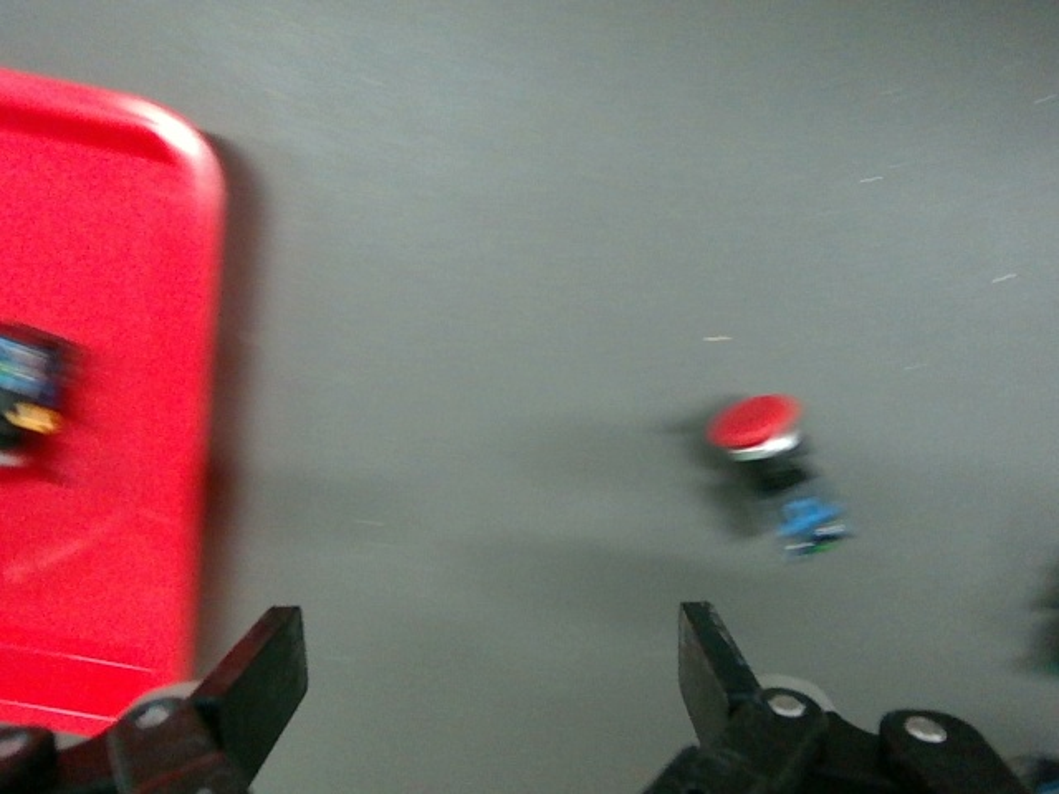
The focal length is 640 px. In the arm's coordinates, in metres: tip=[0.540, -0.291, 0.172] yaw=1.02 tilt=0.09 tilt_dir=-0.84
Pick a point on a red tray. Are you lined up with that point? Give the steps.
Red tray: pixel (111, 186)
Where the gripper would land: (524, 461)
Gap right in the image ≈ -0.203 m
Gap up in the image ≈ 0.144 m
Image right, in the arm's axes = (cos(yaw), sin(yaw)) = (cos(1.02), sin(1.02)) = (0.523, 0.852)
Image up, in the arm's axes = (-sin(yaw), cos(yaw)) = (-0.852, 0.523)
Move = gap right × image right + gap up × image up = -0.203 × (0.523, 0.852) + 0.144 × (-0.852, 0.523) = (-0.229, -0.098) m
Goal = tip + move = (0.540, -0.291) + (-0.229, -0.098) = (0.311, -0.389) m
Distance to move = √((-0.229)² + (-0.098)²) = 0.249 m
Lined up (within 0.02 m)? 0.249 ≥ 0.02, so no
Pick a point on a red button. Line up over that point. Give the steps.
Red button: pixel (755, 420)
Where the gripper would land: (524, 461)
Gap right in the image ≈ 0.112 m
Gap up in the image ≈ 0.026 m
Image right, in the arm's axes = (cos(yaw), sin(yaw)) = (cos(1.02), sin(1.02)) = (0.523, 0.852)
Image up, in the arm's axes = (-sin(yaw), cos(yaw)) = (-0.852, 0.523)
Move = gap right × image right + gap up × image up = 0.112 × (0.523, 0.852) + 0.026 × (-0.852, 0.523) = (0.036, 0.109) m
Goal = tip + move = (0.540, -0.291) + (0.036, 0.109) = (0.576, -0.182) m
Distance to move = √(0.036² + 0.109²) = 0.115 m
Lined up already (within 0.02 m)? 0.115 ≥ 0.02, so no
